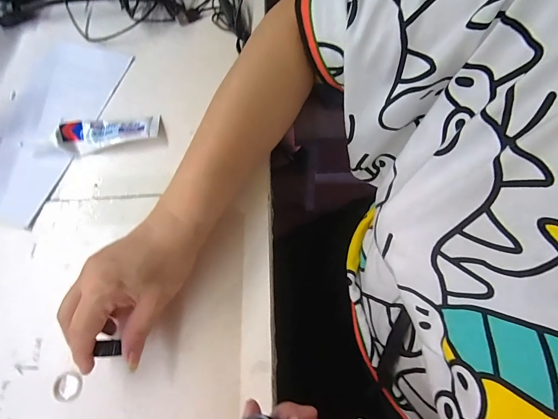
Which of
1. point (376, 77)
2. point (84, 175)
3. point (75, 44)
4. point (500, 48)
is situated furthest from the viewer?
point (75, 44)

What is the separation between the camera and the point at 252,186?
1.113ft

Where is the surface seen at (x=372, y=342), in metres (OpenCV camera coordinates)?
(0.094, 0.135, 0.345)

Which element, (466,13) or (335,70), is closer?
(466,13)

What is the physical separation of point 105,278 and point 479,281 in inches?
10.31

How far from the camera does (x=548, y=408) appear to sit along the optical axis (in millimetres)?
191

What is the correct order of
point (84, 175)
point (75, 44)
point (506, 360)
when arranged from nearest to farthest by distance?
point (506, 360) → point (84, 175) → point (75, 44)

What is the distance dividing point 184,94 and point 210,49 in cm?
7.1

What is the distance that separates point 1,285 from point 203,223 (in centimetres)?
22.1

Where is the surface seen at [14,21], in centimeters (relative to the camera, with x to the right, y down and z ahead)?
(-35.5, -25.2, 45.3)

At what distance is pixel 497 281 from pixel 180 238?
0.226 meters

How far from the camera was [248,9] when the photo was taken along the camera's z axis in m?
0.447

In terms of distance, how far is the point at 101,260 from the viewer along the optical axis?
0.255m

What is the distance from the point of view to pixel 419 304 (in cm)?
26.8

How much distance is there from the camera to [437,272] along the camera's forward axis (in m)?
0.251

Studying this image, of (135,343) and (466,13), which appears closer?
(466,13)

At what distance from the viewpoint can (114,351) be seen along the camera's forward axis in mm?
268

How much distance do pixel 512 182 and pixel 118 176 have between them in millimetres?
350

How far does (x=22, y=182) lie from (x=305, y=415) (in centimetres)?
36.7

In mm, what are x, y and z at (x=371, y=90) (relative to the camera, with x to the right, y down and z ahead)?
(74, -96, 274)

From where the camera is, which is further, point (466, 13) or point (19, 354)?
point (19, 354)

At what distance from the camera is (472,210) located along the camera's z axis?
0.219 metres

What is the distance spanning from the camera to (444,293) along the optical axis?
25.1cm
